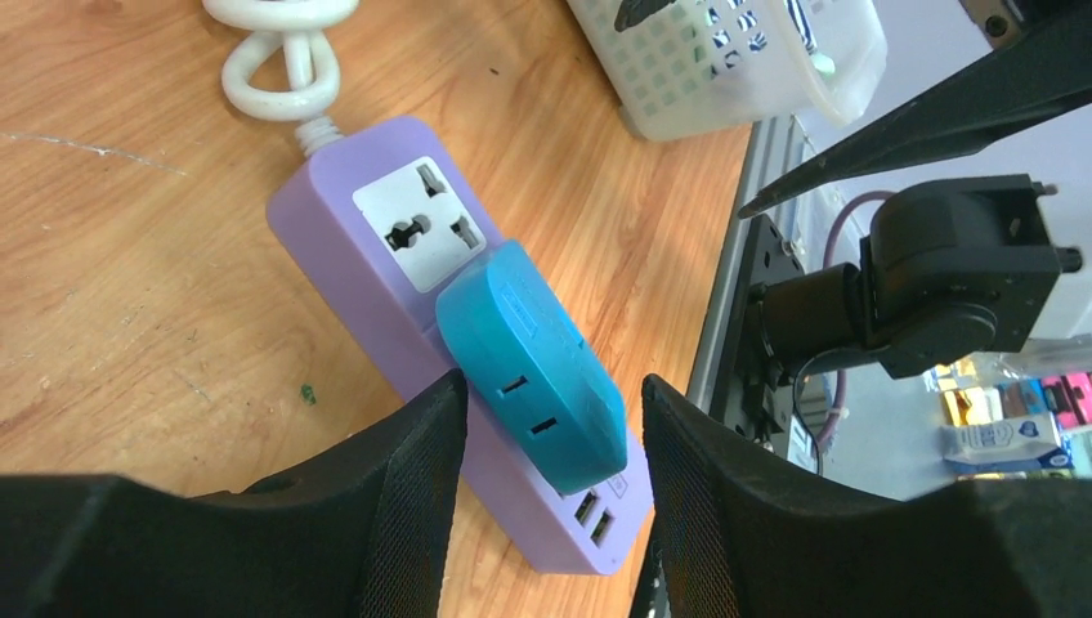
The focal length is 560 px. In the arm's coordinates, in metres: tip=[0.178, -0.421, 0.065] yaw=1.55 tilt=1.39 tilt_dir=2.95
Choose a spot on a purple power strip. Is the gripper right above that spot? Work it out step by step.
Purple power strip: pixel (334, 219)
Going straight down, the gripper lands at: (553, 384)
Error right in the image ≈ -0.058 m
Error up in the image ≈ 0.036 m
Image right, in the arm's axes = (cos(yaw), sin(yaw)) = (cos(1.55), sin(1.55)) = (0.021, 1.000)
Image up, in the arm's axes = (-sin(yaw), cos(yaw)) = (-1.000, 0.021)
Move = error right × image right + error up × image up = -0.058 × (0.021, 1.000) + 0.036 × (-1.000, 0.021) = (-0.037, -0.057) m
Target = tip + move = (0.178, -0.421) + (-0.037, -0.057) = (0.141, -0.478) m
Length of the move = √((-0.037)² + (-0.057)²) = 0.068 m
Lined up (within 0.02 m)? 0.068 ≥ 0.02, so no
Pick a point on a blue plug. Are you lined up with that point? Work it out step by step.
Blue plug: pixel (515, 322)
Going straight down, the gripper lands at: (553, 384)
Error right in the image ≈ -0.022 m
Error up in the image ≈ 0.007 m
Image right, in the arm's axes = (cos(yaw), sin(yaw)) = (cos(1.55), sin(1.55)) = (0.021, 1.000)
Image up, in the arm's axes = (-sin(yaw), cos(yaw)) = (-1.000, 0.021)
Move = error right × image right + error up × image up = -0.022 × (0.021, 1.000) + 0.007 × (-1.000, 0.021) = (-0.007, -0.022) m
Target = tip + move = (0.178, -0.421) + (-0.007, -0.022) = (0.171, -0.443) m
Length of the move = √((-0.007)² + (-0.022)²) = 0.023 m
Lined up (within 0.02 m)? 0.023 ≥ 0.02, so no
